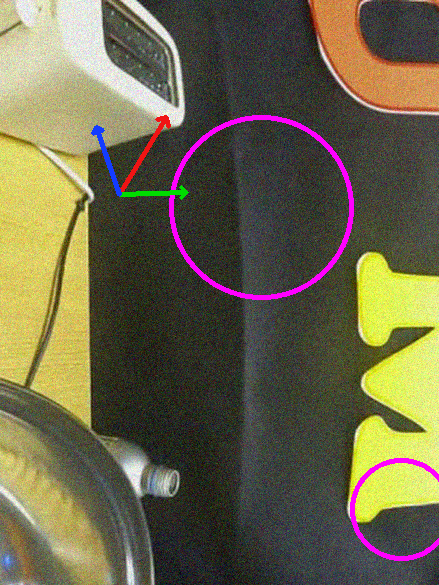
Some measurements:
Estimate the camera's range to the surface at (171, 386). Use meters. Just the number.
0.620
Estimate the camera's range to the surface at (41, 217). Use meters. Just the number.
0.448
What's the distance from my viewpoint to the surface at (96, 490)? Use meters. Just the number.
0.182
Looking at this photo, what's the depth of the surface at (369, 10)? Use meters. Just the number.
0.506
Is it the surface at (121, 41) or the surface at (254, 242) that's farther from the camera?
surface at (254, 242)
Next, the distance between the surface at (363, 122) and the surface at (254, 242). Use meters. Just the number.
0.223
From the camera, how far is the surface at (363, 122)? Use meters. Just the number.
0.532
